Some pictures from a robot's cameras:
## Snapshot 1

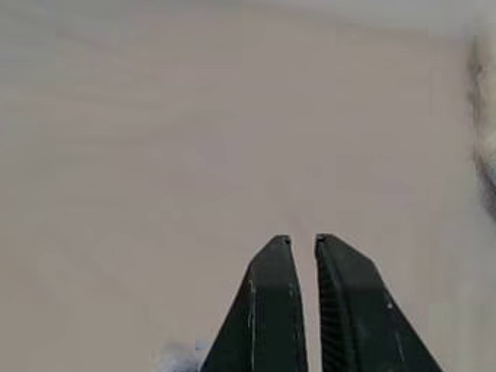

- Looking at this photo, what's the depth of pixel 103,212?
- approx. 23.0 inches
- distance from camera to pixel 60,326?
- approx. 19.1 inches
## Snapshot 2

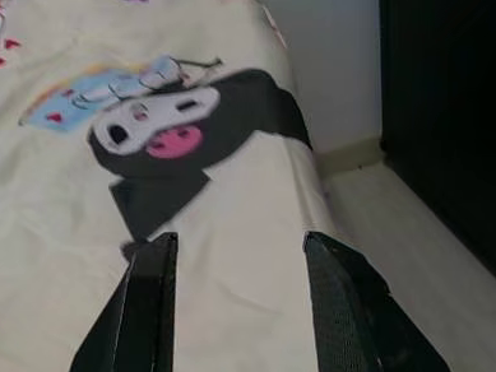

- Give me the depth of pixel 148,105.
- approx. 17.4 inches
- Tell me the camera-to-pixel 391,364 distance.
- approx. 3.0 inches
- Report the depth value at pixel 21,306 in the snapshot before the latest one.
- approx. 19.6 inches
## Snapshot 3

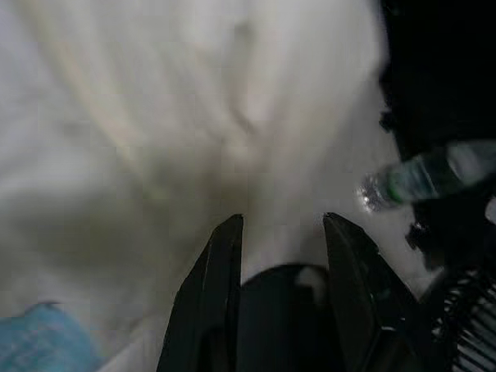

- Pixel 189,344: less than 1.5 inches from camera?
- no
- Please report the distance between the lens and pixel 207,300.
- approx. 2.9 inches
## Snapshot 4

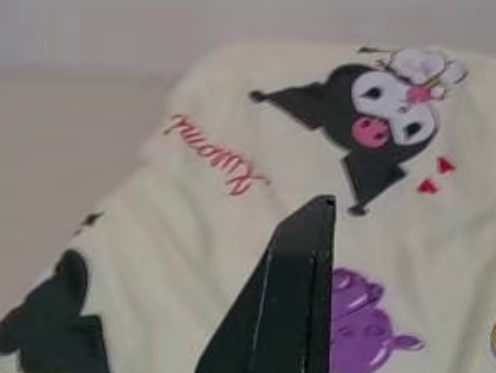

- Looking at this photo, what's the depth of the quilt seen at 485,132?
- approx. 28.9 inches
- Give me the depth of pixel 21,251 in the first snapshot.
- approx. 21.2 inches
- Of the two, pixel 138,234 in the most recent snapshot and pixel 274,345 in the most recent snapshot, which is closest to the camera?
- pixel 274,345 in the most recent snapshot
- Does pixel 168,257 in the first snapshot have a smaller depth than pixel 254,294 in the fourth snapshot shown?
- no
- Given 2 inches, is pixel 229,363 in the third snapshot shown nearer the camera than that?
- no
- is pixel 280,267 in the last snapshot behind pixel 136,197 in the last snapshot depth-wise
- no
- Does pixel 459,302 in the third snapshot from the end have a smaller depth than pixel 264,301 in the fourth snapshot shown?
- no
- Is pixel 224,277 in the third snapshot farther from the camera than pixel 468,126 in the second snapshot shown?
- no
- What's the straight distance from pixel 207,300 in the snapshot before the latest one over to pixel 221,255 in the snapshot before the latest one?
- approx. 0.5 inches
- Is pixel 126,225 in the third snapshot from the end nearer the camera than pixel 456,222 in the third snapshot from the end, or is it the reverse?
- pixel 126,225 in the third snapshot from the end
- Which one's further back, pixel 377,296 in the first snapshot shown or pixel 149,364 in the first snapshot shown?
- pixel 149,364 in the first snapshot shown
